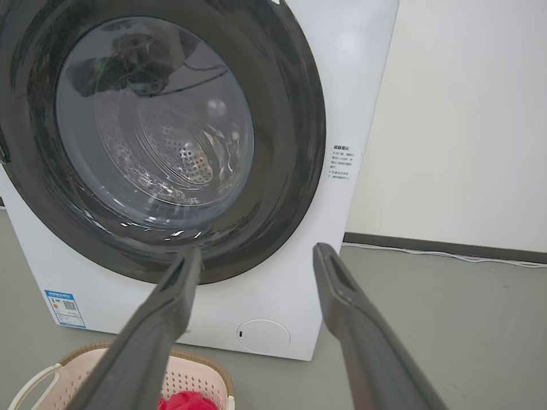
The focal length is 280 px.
### How much greater is the camera distance to the point at column 424, row 46 than to the point at column 310, row 360? Report lengths in cm. No need to be exact. Answer in JSON.
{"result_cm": 23}

### Tell me how far it is between the point at column 535, row 132 and the point at column 424, row 46. Report lengths in cm. No need to be exact. Answer in JSON.
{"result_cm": 43}

### What's the depth to the point at column 490, row 192? Report lengths in cm. No need to be exact. Answer in JSON.
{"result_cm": 98}

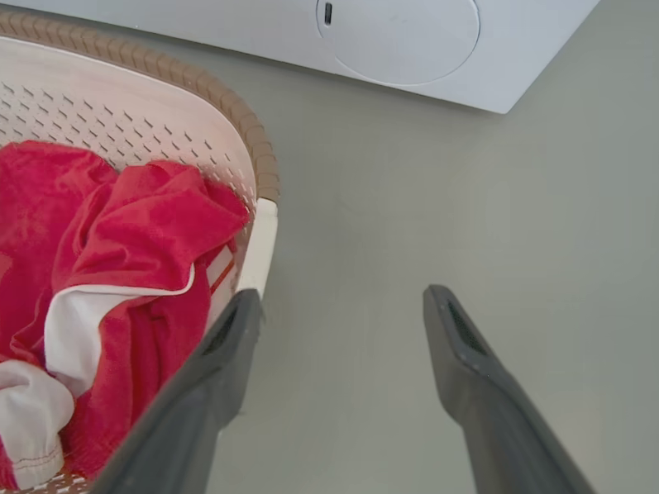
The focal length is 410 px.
### How much greater is the camera distance to the point at column 323, row 406 than to the point at column 173, row 97? Report lengths in cm. No need to be exact. Answer in JSON.
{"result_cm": 7}

### Tell me how far it is between the point at column 298, row 456 and the point at column 304, row 294. Report lengths in cm. No need to be exact. Answer in JSON.
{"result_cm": 11}

### What's the depth to the point at column 253, row 12? Report lengths in cm. No need to be exact. Answer in JSON.
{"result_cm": 30}

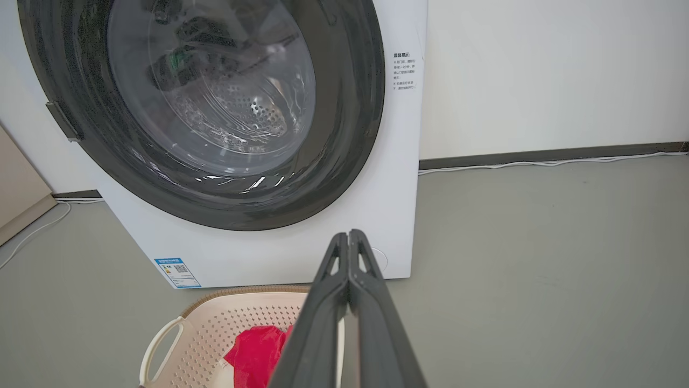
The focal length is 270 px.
### Tell me how far it is between the point at column 581, row 340 and the point at column 55, row 180. Report lengths in cm. No need to be exact. Answer in JSON.
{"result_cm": 188}

### What's the depth to the point at column 456, row 257? Report lengths in cm. No need to be exact. Answer in JSON.
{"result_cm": 66}

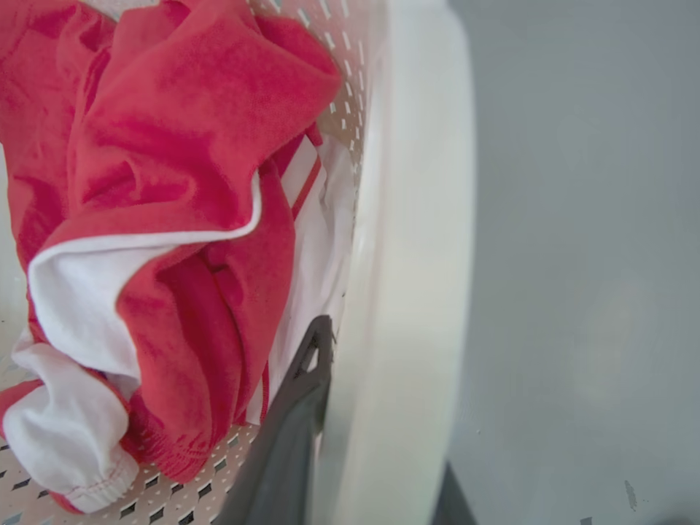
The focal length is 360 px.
### Tell me how far it is between the point at column 524, row 79 and the point at column 652, row 243. Report lengths in cm. No need to be exact. Answer in JSON.
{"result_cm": 10}

### What's the depth to the point at column 135, row 117? Report lengths in cm. No need to be exact. Answer in JSON.
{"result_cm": 10}

